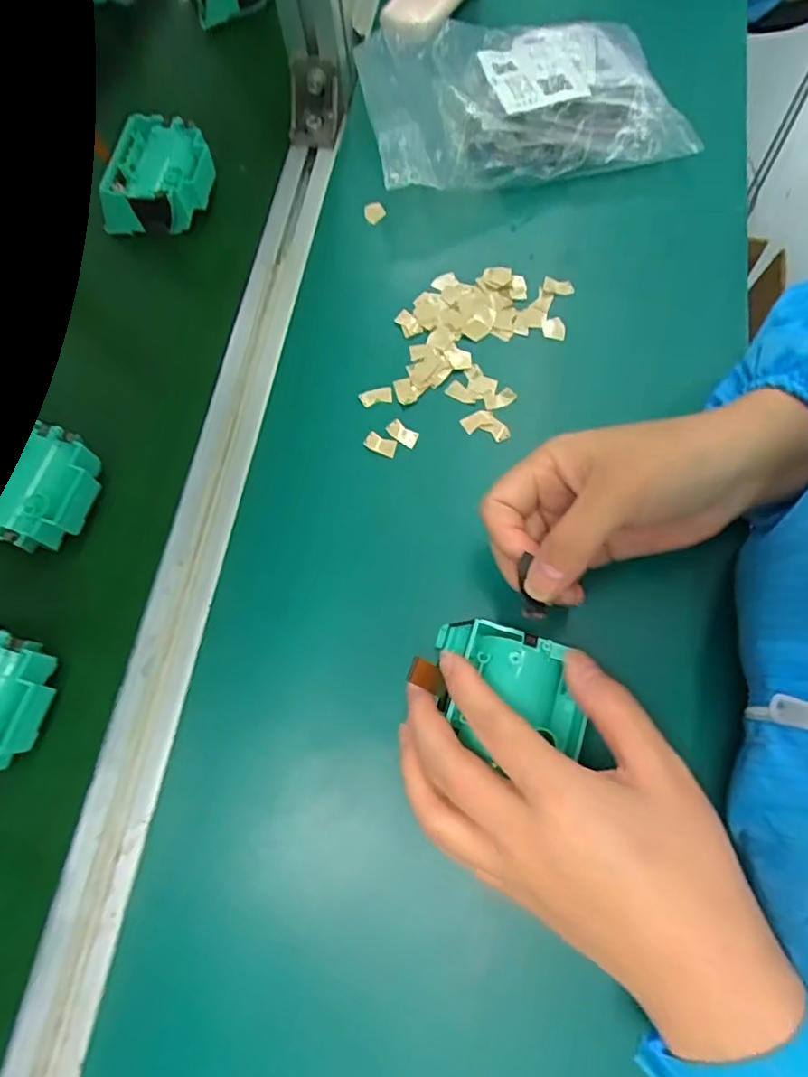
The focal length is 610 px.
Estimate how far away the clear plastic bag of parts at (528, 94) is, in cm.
42.5
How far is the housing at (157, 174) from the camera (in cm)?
43.3
